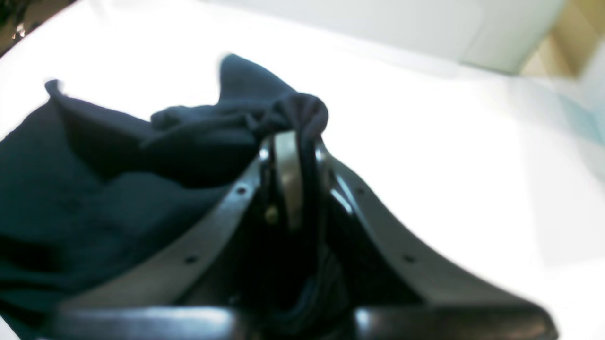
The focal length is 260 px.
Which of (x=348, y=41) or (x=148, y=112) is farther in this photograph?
(x=348, y=41)

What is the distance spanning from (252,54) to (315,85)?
0.441 ft

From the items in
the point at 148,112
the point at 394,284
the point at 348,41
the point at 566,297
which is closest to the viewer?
the point at 394,284

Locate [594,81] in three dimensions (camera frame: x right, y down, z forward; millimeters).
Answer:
(537, -163, 466)

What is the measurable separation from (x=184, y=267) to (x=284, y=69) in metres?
0.438

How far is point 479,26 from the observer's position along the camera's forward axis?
0.451 m

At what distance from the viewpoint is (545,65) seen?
1.726ft

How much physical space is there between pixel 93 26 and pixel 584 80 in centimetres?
93.8

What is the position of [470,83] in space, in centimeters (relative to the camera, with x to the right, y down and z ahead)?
(30.3, -15.7, 46.8)

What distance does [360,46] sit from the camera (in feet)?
1.668

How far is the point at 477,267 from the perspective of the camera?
276 millimetres

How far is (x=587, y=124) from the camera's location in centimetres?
42.9

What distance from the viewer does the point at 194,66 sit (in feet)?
1.421

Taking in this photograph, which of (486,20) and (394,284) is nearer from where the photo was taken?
(394,284)

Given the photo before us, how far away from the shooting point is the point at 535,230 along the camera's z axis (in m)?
0.307

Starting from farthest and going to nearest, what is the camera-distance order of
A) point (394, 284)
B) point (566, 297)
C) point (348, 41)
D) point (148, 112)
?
point (348, 41)
point (148, 112)
point (566, 297)
point (394, 284)

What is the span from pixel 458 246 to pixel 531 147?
23.1 centimetres

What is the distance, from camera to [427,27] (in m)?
0.476

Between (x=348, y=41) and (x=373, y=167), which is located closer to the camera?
(x=373, y=167)

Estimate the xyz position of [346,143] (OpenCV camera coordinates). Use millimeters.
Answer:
(61, -38, 362)

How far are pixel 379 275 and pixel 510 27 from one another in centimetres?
57.2

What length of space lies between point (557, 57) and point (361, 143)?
1.789 ft

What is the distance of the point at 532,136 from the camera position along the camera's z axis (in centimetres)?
40.1
